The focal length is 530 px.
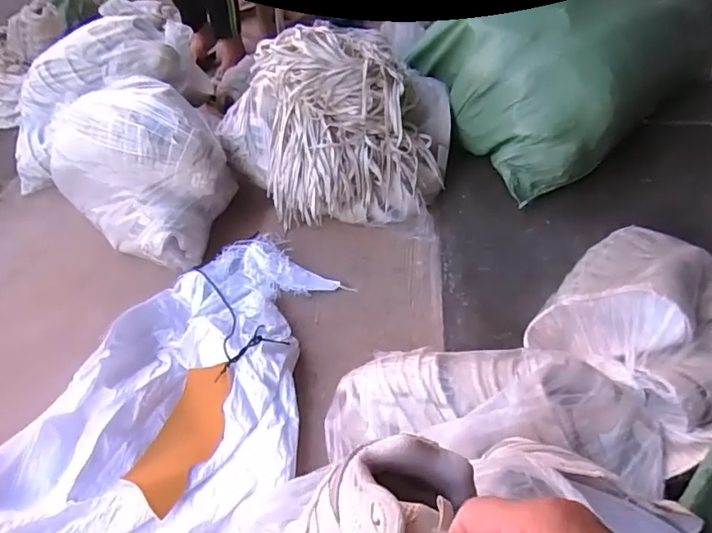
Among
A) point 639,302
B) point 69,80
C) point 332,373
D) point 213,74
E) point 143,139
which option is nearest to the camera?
point 639,302

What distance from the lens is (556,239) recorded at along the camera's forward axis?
3.669 ft

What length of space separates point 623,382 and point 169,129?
965 mm

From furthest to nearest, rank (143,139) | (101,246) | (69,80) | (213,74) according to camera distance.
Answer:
1. (213,74)
2. (69,80)
3. (101,246)
4. (143,139)

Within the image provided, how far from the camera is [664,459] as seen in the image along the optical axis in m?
0.645

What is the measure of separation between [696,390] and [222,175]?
95.3 cm

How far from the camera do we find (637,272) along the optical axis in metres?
0.800

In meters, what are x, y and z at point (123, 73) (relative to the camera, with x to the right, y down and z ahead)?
(-0.612, -0.510, 1.395)

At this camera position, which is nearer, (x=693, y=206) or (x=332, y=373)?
(x=332, y=373)

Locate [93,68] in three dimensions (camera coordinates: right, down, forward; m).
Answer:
(-0.690, -0.522, 1.391)

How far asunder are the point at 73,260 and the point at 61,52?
0.602 metres

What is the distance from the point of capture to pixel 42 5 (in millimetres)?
2125

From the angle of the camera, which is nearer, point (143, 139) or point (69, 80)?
point (143, 139)

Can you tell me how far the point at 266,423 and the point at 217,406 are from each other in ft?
0.281

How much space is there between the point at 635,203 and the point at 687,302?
0.603m

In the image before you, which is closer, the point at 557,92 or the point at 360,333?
the point at 360,333

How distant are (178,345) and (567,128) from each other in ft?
2.927

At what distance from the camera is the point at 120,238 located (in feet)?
3.986

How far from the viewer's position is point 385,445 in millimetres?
342

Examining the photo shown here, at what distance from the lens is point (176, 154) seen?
1116 millimetres

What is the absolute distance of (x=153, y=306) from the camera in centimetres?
103.1

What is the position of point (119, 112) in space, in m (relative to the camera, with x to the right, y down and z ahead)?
(-0.506, -0.331, 1.134)

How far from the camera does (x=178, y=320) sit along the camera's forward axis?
1028 mm
